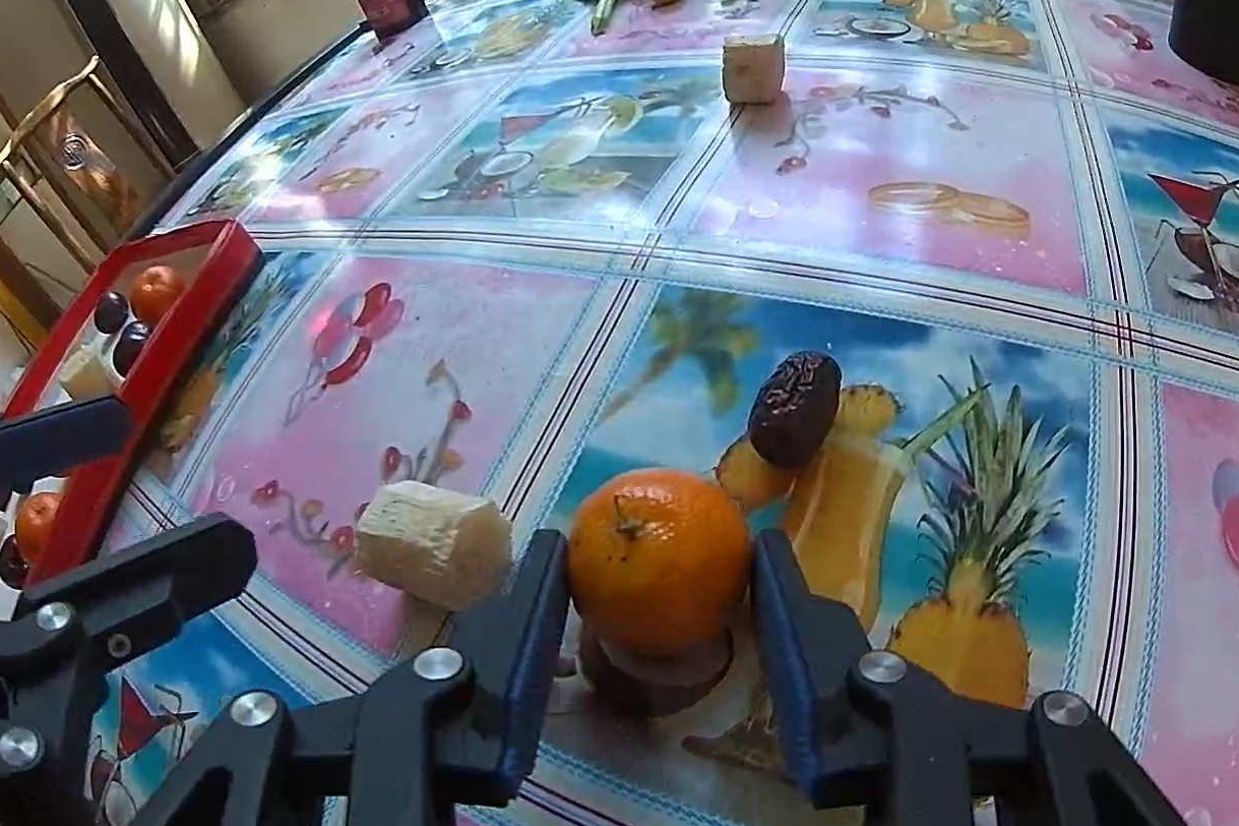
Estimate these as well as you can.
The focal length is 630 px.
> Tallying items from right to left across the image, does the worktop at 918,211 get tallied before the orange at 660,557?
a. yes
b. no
a
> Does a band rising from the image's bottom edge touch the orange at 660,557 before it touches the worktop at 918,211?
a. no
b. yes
b
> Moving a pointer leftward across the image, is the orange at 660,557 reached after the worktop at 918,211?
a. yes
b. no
a
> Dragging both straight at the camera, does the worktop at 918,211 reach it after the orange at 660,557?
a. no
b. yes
b
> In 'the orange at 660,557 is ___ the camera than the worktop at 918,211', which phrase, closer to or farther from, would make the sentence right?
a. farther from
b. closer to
b
